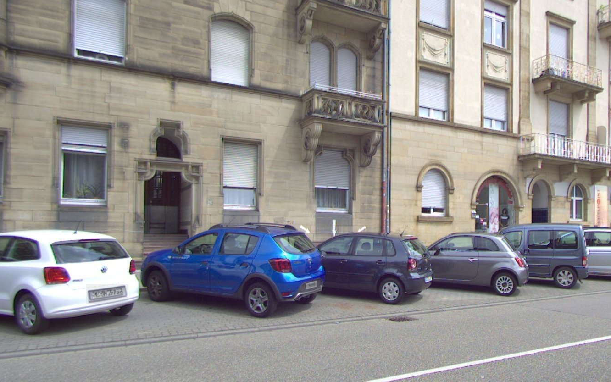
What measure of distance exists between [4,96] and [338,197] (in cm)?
998

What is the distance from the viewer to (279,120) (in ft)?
49.8

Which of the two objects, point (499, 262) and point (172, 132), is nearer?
point (499, 262)

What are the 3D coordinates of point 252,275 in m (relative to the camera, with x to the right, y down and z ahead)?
(-0.99, 1.54, 8.63)

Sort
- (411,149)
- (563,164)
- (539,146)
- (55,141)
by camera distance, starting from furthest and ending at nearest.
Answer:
(563,164) > (539,146) > (411,149) > (55,141)

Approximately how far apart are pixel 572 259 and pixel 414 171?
6.85 metres

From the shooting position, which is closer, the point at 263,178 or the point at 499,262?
the point at 499,262

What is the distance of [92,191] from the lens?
1343cm

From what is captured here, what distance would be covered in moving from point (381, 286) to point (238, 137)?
282 inches

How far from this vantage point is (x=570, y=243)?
1181 cm

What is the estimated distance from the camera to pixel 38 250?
7.22m

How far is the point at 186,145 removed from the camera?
13.9 metres

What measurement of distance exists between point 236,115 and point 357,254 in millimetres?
6690

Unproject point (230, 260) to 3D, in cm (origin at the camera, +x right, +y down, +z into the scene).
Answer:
(-136, 125, 857)

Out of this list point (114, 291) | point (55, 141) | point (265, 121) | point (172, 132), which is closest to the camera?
point (114, 291)

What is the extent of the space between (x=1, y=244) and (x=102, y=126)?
6250 millimetres

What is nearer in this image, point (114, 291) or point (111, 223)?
point (114, 291)

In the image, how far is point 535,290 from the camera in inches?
425

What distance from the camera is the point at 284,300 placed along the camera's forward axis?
9497mm

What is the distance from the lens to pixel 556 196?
20643 mm

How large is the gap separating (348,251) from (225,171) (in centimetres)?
592

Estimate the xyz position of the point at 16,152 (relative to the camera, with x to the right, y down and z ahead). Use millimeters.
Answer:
(-7107, -899, 12322)

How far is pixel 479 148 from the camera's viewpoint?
18.7m
